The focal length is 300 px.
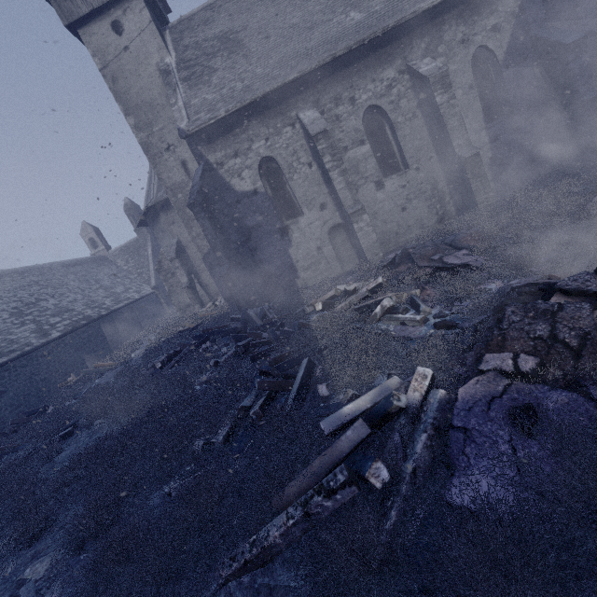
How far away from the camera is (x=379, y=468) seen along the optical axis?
2555 millimetres

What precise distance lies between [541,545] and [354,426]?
157 centimetres

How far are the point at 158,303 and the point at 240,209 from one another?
66.8ft

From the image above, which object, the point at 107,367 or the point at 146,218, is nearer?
the point at 107,367

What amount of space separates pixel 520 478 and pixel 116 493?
16.8ft

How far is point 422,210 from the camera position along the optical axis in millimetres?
11977

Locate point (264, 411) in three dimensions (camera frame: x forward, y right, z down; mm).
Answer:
(4414, -503, 1676)

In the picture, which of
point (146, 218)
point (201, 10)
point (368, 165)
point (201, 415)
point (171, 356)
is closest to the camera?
point (201, 415)

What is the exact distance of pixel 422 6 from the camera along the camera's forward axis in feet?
32.7

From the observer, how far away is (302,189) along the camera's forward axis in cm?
1172

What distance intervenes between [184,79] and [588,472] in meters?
15.8

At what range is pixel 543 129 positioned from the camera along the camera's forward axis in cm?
1137

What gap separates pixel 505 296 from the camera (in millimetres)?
4508

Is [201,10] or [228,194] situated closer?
[228,194]

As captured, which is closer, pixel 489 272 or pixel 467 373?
pixel 467 373

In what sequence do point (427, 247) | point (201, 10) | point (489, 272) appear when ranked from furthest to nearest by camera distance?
point (201, 10) > point (427, 247) > point (489, 272)

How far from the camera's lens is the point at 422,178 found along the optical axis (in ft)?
38.4

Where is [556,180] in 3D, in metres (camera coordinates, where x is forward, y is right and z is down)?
(9.42, 8.14, -3.72)

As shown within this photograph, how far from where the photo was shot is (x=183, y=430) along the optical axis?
506 centimetres

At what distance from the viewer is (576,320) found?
9.47ft

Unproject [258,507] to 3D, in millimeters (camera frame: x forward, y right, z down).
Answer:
(3045, -404, 2136)

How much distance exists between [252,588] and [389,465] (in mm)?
1594

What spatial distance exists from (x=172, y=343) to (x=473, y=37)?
16.7 metres
